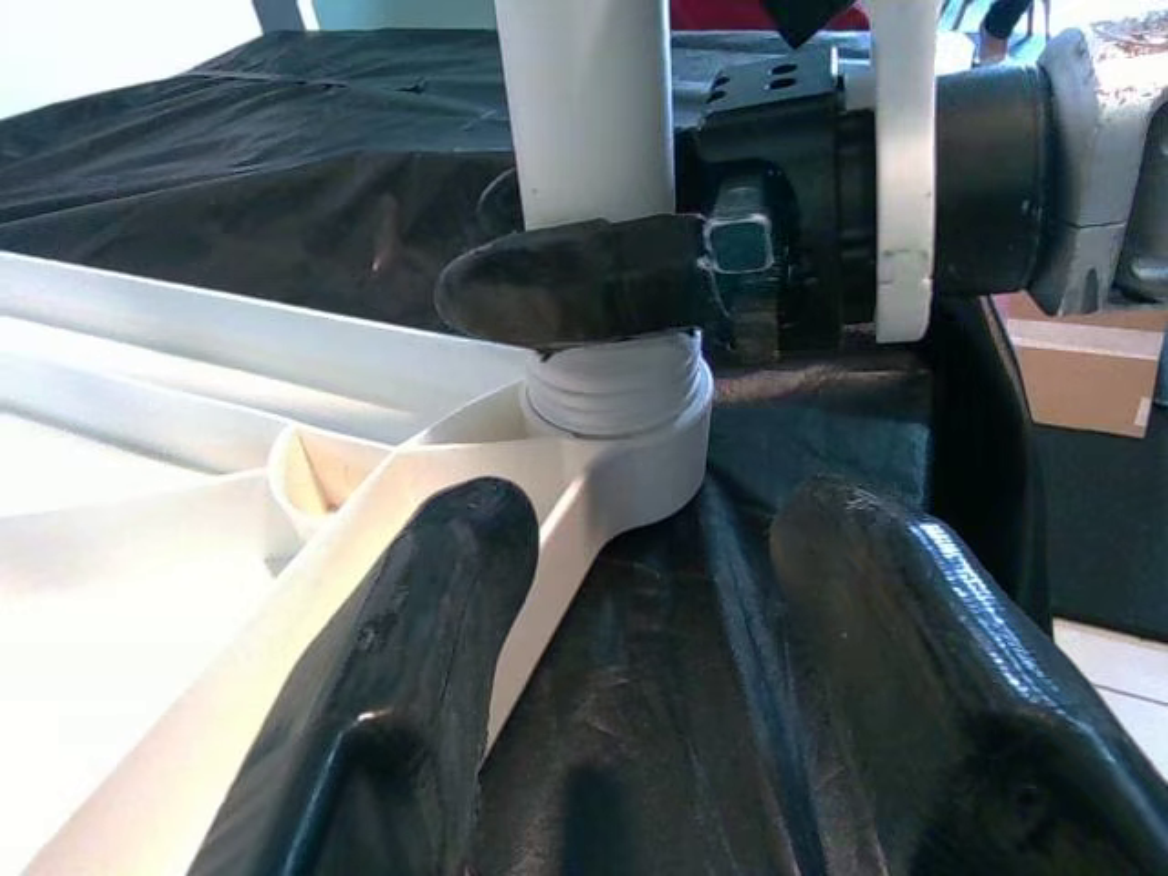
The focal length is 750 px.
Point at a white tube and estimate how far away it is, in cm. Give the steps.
Pixel: (586, 62)
Edges: (509, 115), (671, 103)
Span in pixels = sqrt((671 - 509)^2 + (115 - 103)^2) = 162 px
Actual span ≈ 3.4 cm
Depth = focal length * actual span / span in pixels = 750 * 3.4 / 162 = 15.7 cm
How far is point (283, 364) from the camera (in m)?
0.238
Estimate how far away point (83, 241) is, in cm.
37.2
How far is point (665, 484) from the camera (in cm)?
19.8
